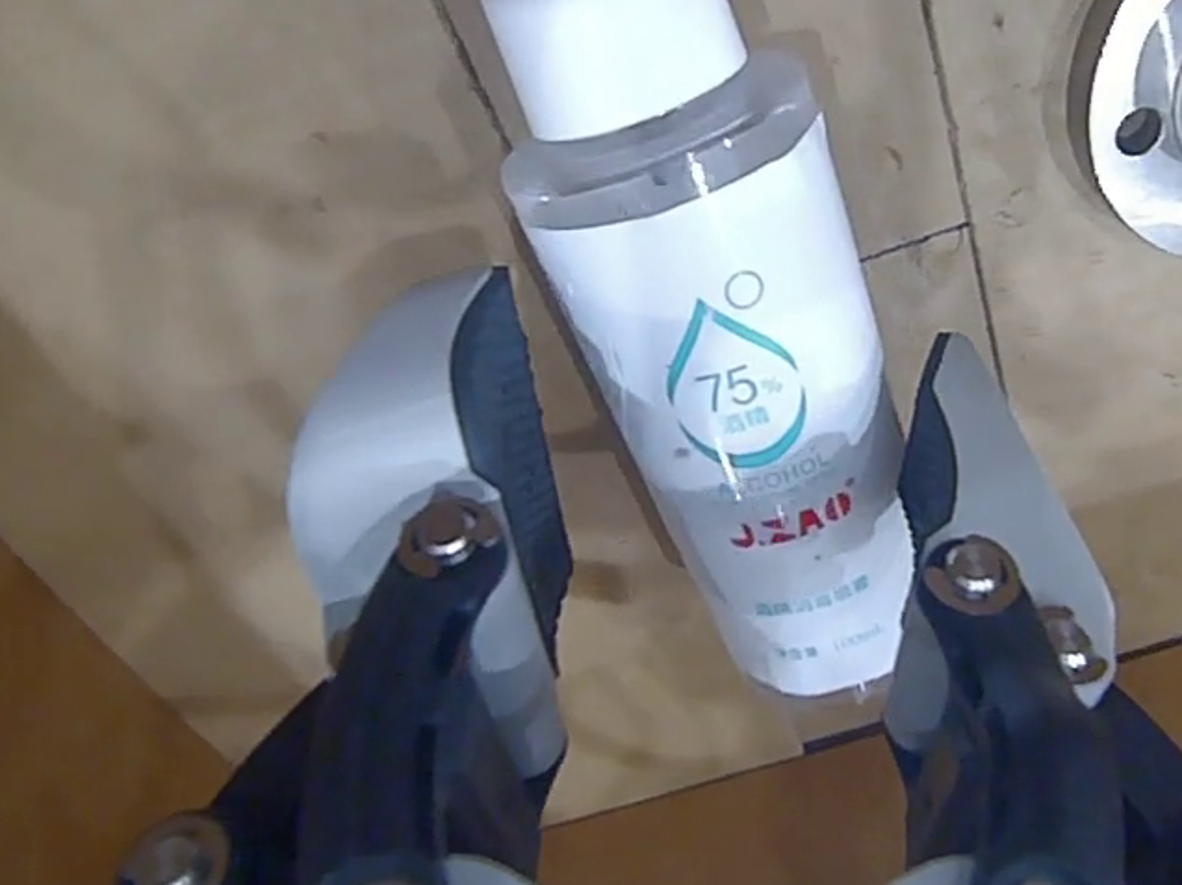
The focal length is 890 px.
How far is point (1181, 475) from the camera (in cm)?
17.8
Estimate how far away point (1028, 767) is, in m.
0.074
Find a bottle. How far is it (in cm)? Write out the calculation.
Location: (672, 188)
Edges: (524, 227), (810, 91)
Span in the image = sqrt((810 - 524)**2 + (227 - 91)**2) = 317 px
True span ~ 3.8 cm
Depth = focal length * true span / span in the image = 890 * 3.8 / 317 = 10.7 cm
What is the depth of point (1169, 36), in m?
0.132
